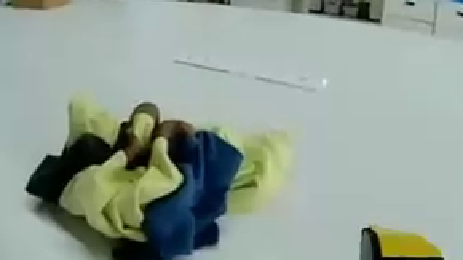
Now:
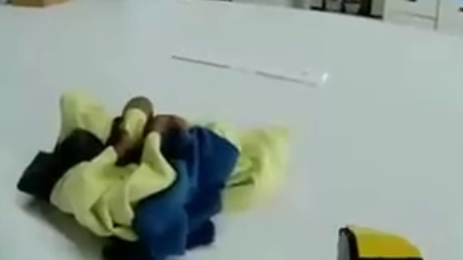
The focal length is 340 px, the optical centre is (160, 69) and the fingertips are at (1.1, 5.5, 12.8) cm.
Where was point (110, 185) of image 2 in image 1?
[120, 188]
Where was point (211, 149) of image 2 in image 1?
[216, 153]
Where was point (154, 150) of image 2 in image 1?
[161, 154]
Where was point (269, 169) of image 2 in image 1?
[271, 173]
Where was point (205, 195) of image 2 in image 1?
[210, 197]
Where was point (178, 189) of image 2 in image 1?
[185, 191]
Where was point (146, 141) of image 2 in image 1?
[153, 145]
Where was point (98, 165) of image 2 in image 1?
[108, 168]
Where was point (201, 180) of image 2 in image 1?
[207, 183]
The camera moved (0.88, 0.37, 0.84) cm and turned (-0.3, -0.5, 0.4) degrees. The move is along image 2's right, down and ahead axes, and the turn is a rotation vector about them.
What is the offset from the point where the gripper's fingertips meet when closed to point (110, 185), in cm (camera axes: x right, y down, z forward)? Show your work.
Same point in image 1: (120, 188)
Lens distortion: small
Without the rotation = (120, 188) rotated by (0.3, 0.5, -0.4) degrees = (124, 186)
Disparity in x = 124 - 110 = 14 px
Pixels from centre = 124 - 160 = -36 px
Depth = (focal length * move right - pixels from centre * move ahead) / disparity = (340 * 0.88 - (-36) * 0.84) / 14 = (299.2 - (-30.24)) / 14 = 329.44 / 14 = 23.5 cm
Right of the camera: about -3.6 cm
Down from the camera: about 8.5 cm
Offset = (right, down, depth) - fingertips = (-3.6, 8.5, 23.5) - (1.1, 5.5, 12.8) = (-4.7, 3.0, 10.7) cm
If I closed now, would that point be between the fingertips? no
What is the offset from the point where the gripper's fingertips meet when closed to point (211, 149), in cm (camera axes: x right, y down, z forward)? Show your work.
Same point in image 1: (216, 153)
Lens distortion: small
Without the rotation = (216, 153) rotated by (0.3, 0.5, -0.4) degrees = (220, 151)
Disparity in x = 220 - 211 = 9 px, too small to triangulate
Estimated depth: about 28.6 cm
Right of the camera: about 4.4 cm
Down from the camera: about 6.9 cm
Offset = (right, down, depth) - fingertips = (4.4, 6.9, 28.6) - (1.1, 5.5, 12.8) = (3.3, 1.4, 15.8) cm
If I closed now, would that point be between the fingertips? no
